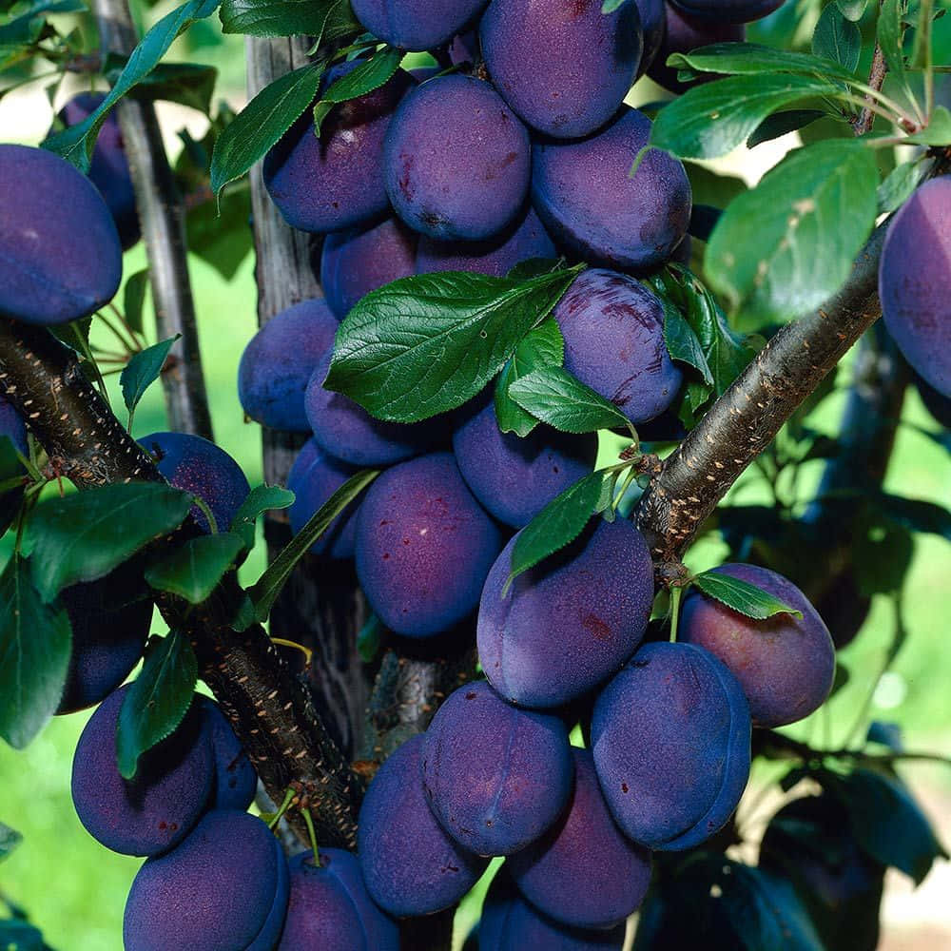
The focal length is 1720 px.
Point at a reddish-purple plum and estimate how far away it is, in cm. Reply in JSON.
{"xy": [671, 745], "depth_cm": 42.7}
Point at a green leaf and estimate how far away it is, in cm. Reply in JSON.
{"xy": [436, 339], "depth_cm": 44.9}
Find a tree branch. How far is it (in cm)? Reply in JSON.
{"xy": [757, 410], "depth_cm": 41.6}
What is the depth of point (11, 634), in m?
0.40
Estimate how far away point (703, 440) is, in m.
0.43
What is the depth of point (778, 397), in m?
0.41
